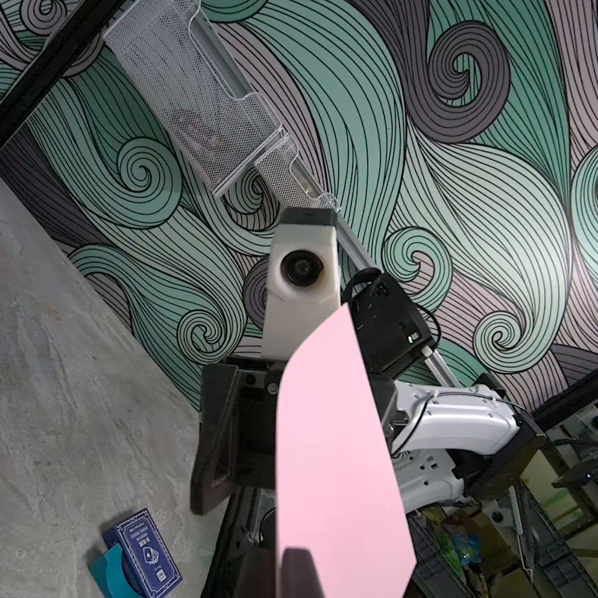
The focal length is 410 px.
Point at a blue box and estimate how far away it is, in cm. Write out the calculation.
Pixel: (150, 569)
Edge pixels: (124, 570), (165, 546)
Size in the image = √((165 − 124)² + (570 − 546)²) = 48 px
True size ≈ 5.4 cm
Distance from the camera = focal length × true size / size in the image = 410 × 5.4 / 48 = 46.1 cm
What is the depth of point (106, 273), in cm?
79.8
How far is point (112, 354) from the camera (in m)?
0.668
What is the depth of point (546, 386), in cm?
79.5
